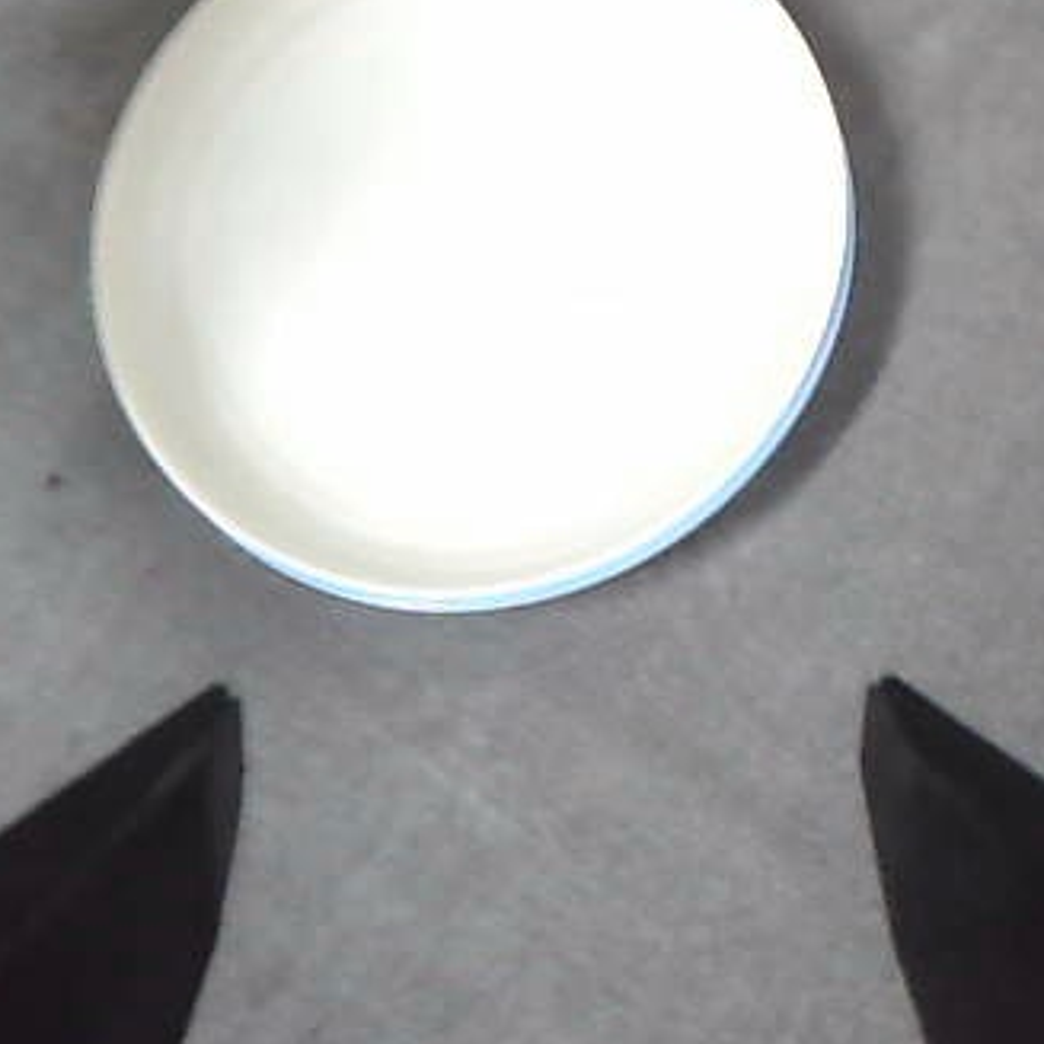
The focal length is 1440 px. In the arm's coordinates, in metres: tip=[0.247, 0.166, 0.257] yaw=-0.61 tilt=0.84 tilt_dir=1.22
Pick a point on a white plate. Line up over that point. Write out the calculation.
White plate: at (474, 205)
Spot straight below the gripper: (825, 938)
Error right in the image ≈ -0.083 m
Error up in the image ≈ 0.193 m
Image right, in the arm's axes = (cos(yaw), sin(yaw)) = (cos(-0.61), sin(-0.61)) = (0.820, -0.573)
Image up, in the arm's axes = (-sin(yaw), cos(yaw)) = (0.573, 0.820)
Move = error right × image right + error up × image up = -0.083 × (0.820, -0.573) + 0.193 × (0.573, 0.820) = (0.043, 0.206) m
New position = tip + move = (0.247, 0.166) + (0.043, 0.206) = (0.290, 0.372) m
Length of the move = √(0.043² + 0.206²) = 0.210 m
Already lined up (within 0.02 m)? 0.210 ≥ 0.02, so no
